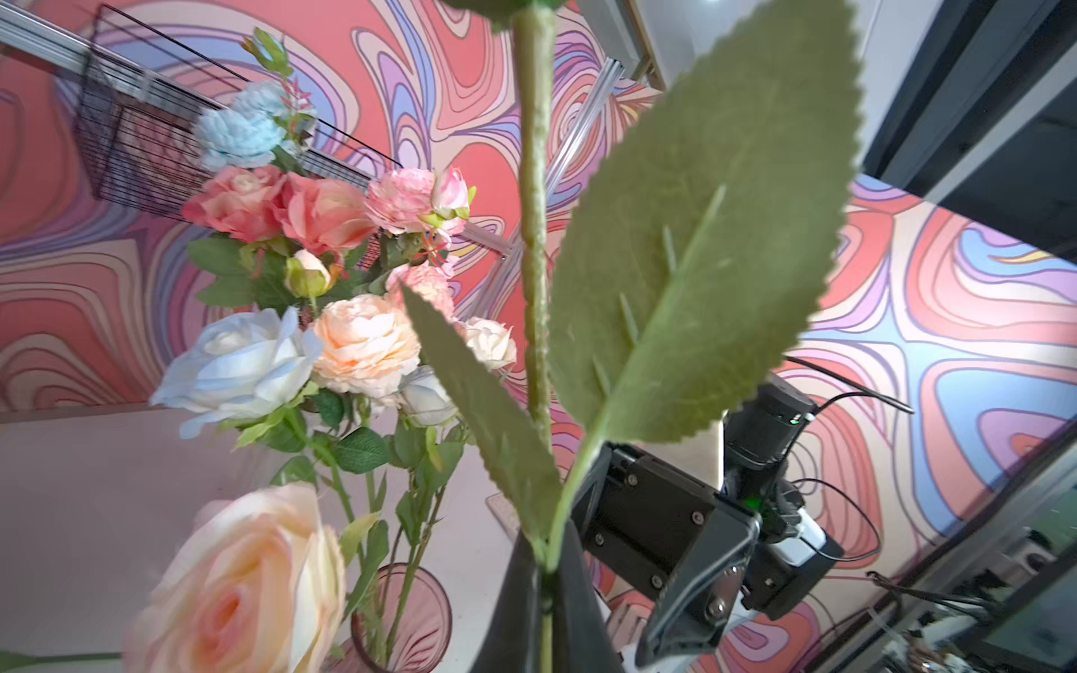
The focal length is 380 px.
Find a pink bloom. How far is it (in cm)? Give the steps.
Position in the image: (233, 204)
Opposite edges: (231, 236), (232, 167)
Size in the image = √((232 - 231)² + (236 - 167)²) = 69 px
Actual size ≈ 5.6 cm
Distance = focal length · actual size / size in the image = 380 · 5.6 / 69 = 30.8 cm
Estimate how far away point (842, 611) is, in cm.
66.4
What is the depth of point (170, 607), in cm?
12.7
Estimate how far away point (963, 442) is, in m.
0.605
